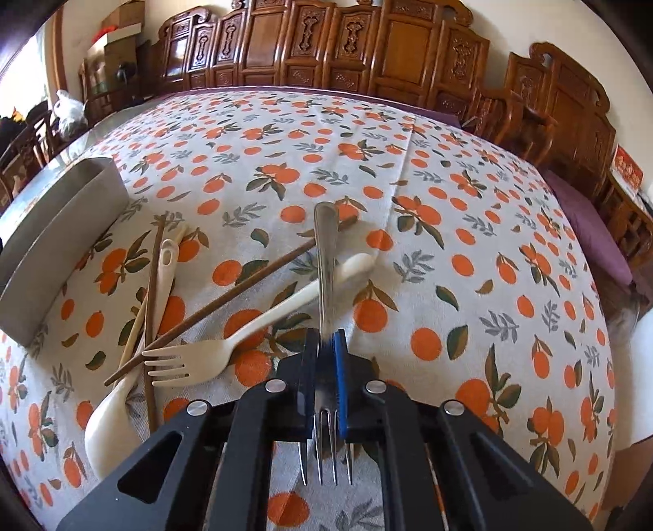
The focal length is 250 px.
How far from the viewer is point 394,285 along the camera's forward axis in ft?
0.520

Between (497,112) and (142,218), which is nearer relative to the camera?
(142,218)

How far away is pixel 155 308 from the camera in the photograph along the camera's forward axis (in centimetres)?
13.2

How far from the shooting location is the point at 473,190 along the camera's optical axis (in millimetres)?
246

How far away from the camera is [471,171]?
0.914 ft

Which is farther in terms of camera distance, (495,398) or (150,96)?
(150,96)

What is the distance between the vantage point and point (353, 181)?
227mm

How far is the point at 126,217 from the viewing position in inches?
7.35

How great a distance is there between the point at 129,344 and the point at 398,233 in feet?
0.676

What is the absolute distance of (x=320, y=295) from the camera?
0.140m

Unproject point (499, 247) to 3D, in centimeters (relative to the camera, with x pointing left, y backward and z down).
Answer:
(-16.1, -19.1, -2.6)

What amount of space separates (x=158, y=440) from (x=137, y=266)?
152mm

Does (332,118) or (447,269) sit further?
(332,118)

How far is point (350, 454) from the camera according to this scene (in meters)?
0.098

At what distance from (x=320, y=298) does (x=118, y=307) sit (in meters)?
0.144

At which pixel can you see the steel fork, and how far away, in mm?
[327, 262], 149 mm

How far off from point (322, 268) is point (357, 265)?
23 millimetres

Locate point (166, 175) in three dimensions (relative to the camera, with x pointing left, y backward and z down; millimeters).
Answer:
(181, -229, -114)
